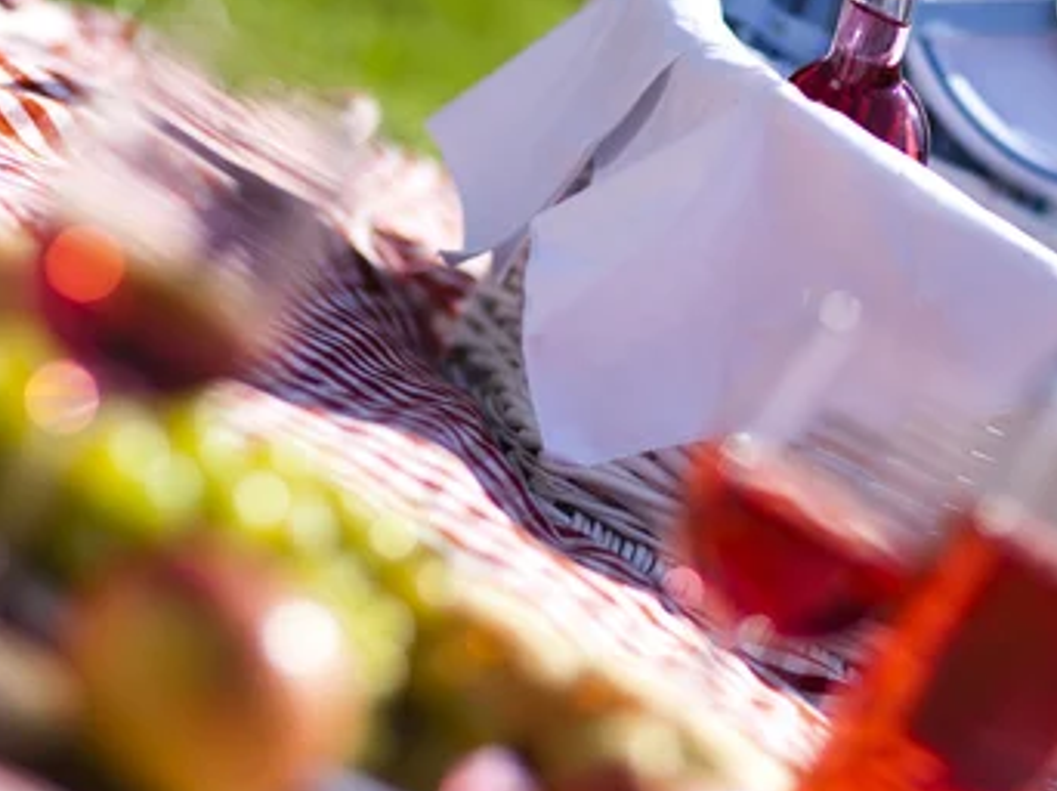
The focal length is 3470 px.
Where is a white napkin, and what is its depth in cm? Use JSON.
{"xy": [734, 242], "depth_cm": 139.3}
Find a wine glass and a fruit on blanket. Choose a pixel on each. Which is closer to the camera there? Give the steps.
Wine glass: at (143, 313), depth ≈ 101.7 cm
Fruit on blanket: at (211, 681), depth ≈ 86.9 cm
Comparison: 86.9 < 101.7
Closer to the camera: fruit on blanket
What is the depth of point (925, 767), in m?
0.95
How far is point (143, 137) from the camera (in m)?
1.02
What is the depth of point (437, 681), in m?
0.98
